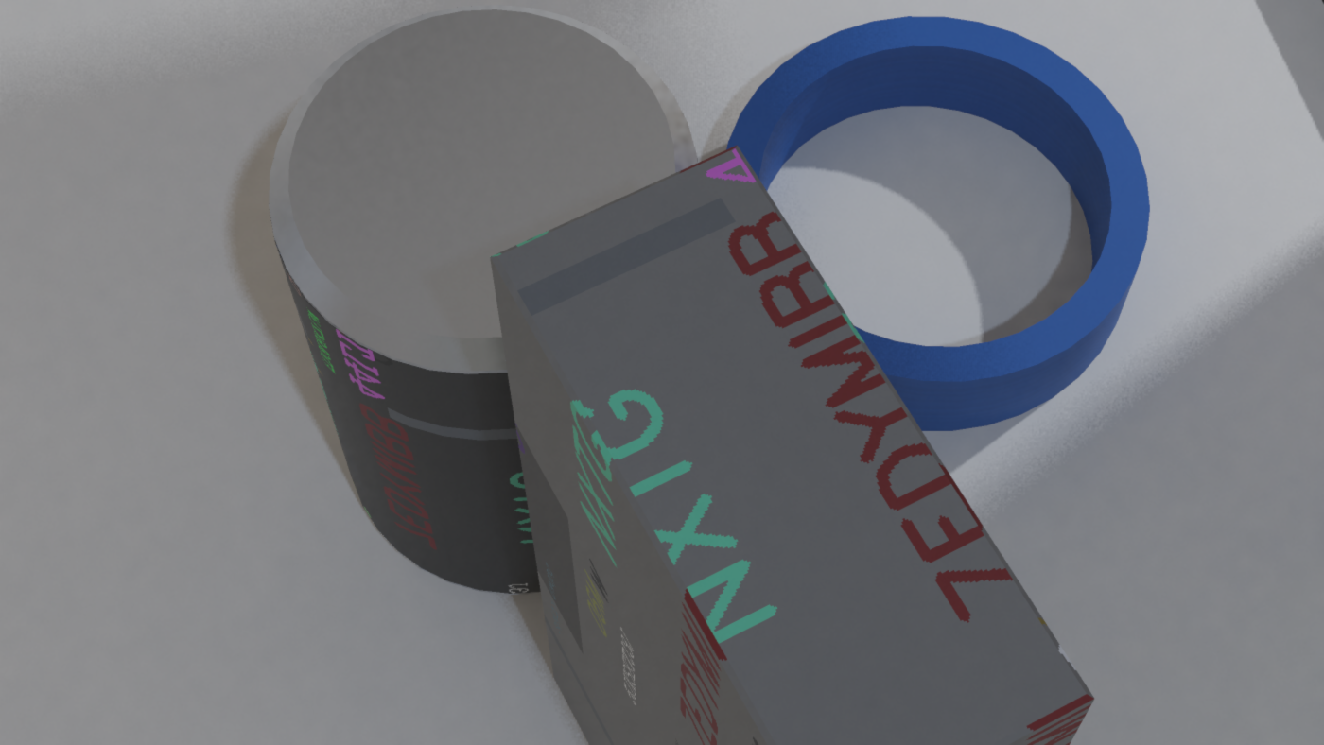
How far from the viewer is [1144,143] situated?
50.1 cm

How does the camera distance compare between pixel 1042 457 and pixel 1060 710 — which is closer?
pixel 1060 710

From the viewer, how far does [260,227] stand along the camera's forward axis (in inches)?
19.36

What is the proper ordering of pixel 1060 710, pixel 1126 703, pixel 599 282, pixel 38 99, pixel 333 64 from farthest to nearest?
pixel 38 99 → pixel 1126 703 → pixel 333 64 → pixel 599 282 → pixel 1060 710

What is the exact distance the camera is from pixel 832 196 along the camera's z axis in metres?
0.495

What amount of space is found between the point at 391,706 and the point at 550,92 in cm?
13.8

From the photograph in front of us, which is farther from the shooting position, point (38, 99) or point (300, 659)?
point (38, 99)

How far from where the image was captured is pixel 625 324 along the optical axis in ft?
0.929

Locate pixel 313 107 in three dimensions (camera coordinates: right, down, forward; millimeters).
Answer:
(-60, -46, 375)

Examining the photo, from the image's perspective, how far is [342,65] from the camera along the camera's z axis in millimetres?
379

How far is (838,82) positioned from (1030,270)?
0.060m

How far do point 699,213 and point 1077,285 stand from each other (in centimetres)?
21.2

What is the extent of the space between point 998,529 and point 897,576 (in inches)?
7.68

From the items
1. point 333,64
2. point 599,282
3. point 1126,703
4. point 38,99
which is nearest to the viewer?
point 599,282

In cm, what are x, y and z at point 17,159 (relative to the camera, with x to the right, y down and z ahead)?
(-14.9, -4.9, 50.0)

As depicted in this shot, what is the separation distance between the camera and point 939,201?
49.4 centimetres

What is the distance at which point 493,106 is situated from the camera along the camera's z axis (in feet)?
1.229

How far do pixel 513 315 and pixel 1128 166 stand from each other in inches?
8.59

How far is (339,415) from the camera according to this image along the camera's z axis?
0.407 metres

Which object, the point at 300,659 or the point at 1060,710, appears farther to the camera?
the point at 300,659

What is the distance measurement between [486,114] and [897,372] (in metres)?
0.117

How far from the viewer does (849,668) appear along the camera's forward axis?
26.2cm

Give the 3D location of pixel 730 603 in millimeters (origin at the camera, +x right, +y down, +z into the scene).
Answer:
(8, 28, 265)
